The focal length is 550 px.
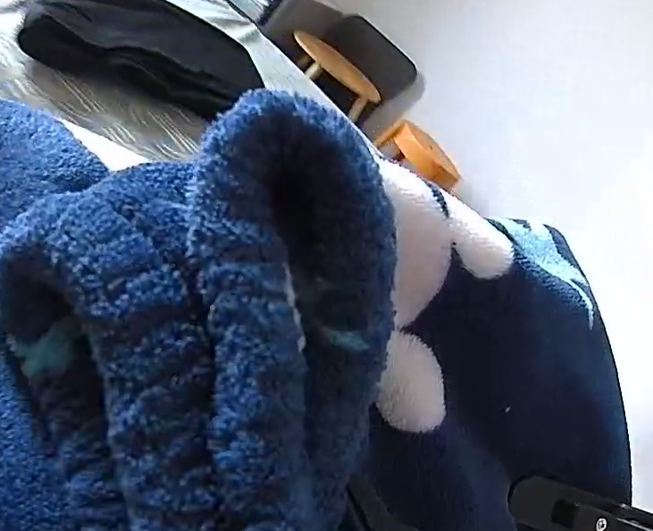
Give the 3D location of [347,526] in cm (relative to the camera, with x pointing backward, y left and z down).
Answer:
(-9.3, -0.6, 4.7)

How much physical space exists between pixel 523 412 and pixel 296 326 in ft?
0.371

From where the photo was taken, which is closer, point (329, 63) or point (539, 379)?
point (539, 379)

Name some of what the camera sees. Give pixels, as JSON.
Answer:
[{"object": "folded black garment", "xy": [129, 32]}]

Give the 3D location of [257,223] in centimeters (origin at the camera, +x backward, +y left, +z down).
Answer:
(-7.6, 0.9, -0.6)

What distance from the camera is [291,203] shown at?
0.269 ft

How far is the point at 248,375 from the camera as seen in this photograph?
0.071 m

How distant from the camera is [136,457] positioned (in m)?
0.067

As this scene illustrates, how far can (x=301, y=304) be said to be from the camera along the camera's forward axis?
0.273 feet

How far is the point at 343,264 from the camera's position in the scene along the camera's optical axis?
8.3 cm

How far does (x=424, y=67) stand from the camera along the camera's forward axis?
82.54 inches

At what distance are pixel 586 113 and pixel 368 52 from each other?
0.878 metres

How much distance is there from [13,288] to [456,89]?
7.169 feet

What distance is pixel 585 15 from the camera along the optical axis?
1794mm

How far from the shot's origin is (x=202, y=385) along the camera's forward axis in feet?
0.233

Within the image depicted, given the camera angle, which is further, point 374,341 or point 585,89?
point 585,89

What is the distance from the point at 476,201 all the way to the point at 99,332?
84.39 inches
